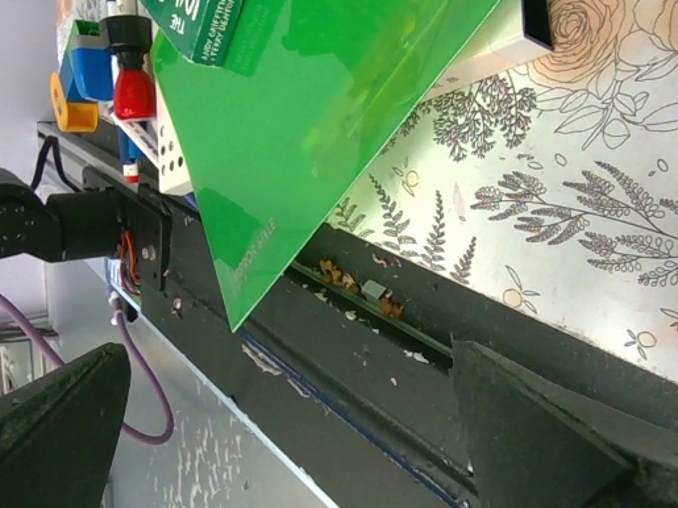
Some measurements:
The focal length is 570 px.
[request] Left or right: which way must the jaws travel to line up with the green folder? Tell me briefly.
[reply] From what I can see, right.
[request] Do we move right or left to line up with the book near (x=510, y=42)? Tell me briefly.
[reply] My answer: right.
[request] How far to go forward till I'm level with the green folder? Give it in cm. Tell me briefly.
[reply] 16.8 centimeters from the fingertips.
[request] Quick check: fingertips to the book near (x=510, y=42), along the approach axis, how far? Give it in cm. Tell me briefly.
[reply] 11.1 centimeters or so.
